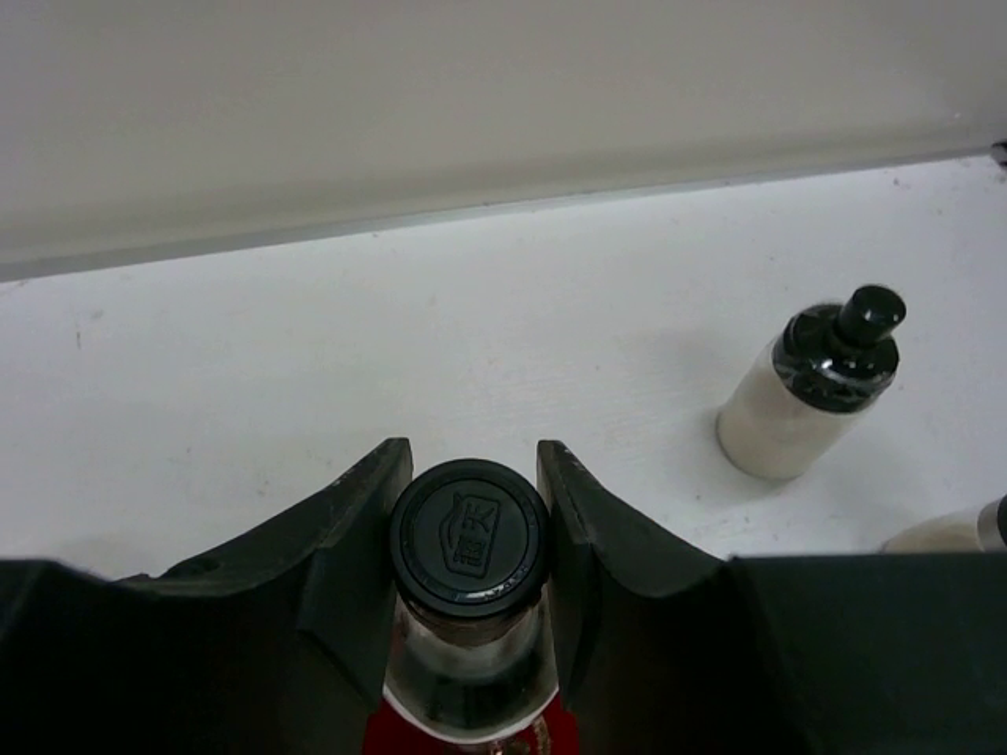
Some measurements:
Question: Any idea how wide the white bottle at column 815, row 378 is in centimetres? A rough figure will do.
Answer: 6

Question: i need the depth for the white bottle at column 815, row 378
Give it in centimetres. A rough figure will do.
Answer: 31

